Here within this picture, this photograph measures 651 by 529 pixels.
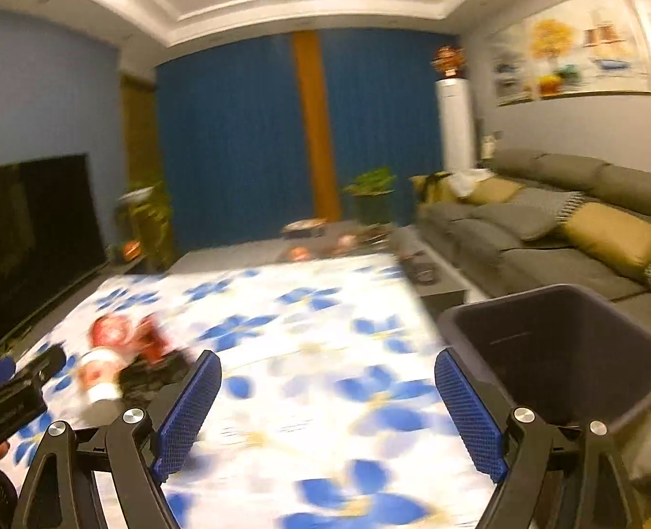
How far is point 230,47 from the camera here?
262.4cm

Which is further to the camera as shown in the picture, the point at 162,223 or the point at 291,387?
the point at 162,223

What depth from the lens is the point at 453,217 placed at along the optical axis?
201.1 centimetres

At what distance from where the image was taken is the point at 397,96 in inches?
114.61

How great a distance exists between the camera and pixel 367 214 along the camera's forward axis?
1350 mm

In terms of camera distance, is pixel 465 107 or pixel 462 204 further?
pixel 465 107

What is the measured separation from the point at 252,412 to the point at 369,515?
0.522 feet

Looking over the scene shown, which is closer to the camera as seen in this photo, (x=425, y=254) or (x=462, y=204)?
(x=425, y=254)

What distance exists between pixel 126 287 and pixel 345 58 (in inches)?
127.78

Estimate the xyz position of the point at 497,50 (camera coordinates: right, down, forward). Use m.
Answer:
(1.691, -2.155, 2.012)

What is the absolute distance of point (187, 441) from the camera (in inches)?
2.80

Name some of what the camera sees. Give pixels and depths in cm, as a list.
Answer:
- grey sofa [545,232]: 133.9 cm
- dark grey plastic bin [565,348]: 31.0 cm

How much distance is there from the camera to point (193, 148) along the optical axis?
299.1cm

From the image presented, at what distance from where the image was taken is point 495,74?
86.57 inches

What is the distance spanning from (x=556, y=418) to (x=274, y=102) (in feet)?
11.159

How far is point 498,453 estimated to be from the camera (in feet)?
0.178

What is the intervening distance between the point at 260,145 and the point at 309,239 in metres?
1.923

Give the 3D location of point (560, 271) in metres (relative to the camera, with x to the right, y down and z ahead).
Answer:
(1.032, 0.020, 1.011)
